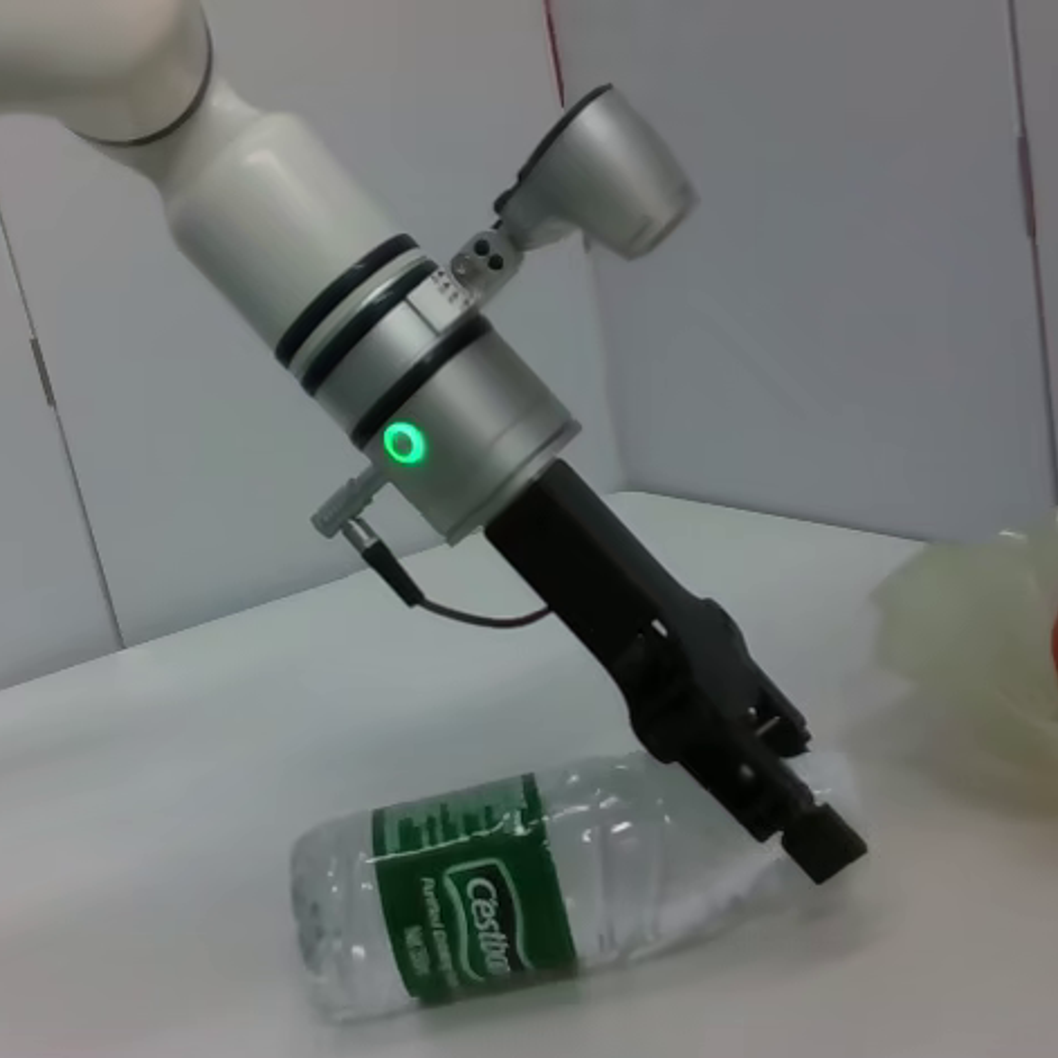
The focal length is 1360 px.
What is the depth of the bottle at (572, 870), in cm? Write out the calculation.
Real size ≈ 14.3 cm
Endpoints: (299, 934), (743, 830)
Size in the image = sqrt((743 - 299)^2 + (934 - 830)^2) = 456 px
Depth = focal length * real size / size in the image = 1360 * 14.3 / 456 = 42.6 cm
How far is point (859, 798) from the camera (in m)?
0.50
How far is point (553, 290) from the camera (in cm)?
100.2
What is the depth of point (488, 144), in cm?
95.7
